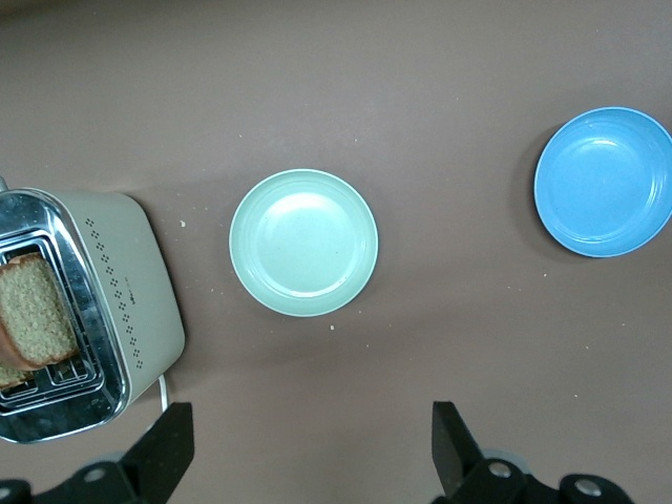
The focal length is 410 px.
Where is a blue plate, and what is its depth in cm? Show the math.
Location: (603, 191)
Edge pixels: (603, 108), (603, 256)
Apparent size = 256 − 108 = 148 px
Physical size ≈ 19.7 cm
Depth = focal length × physical size / apparent size = 410 × 19.7 / 148 = 54.6 cm
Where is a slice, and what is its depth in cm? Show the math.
Location: (38, 338)
Edge pixels: (8, 263), (43, 366)
Apparent size = √((43 − 8)² + (366 − 263)²) = 109 px
Physical size ≈ 10.2 cm
Depth = focal length × physical size / apparent size = 410 × 10.2 / 109 = 38.4 cm
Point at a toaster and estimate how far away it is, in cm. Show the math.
Location: (95, 236)
Edge pixels: (92, 192), (92, 427)
Apparent size = 427 − 192 = 235 px
Physical size ≈ 25.4 cm
Depth = focal length × physical size / apparent size = 410 × 25.4 / 235 = 44.3 cm
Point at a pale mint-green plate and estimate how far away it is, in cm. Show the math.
Location: (305, 235)
Edge pixels: (229, 243), (377, 243)
Apparent size = 377 − 229 = 148 px
Physical size ≈ 20.0 cm
Depth = focal length × physical size / apparent size = 410 × 20.0 / 148 = 55.4 cm
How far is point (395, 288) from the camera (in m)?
0.580
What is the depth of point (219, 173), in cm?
55.6
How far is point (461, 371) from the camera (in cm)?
59.6
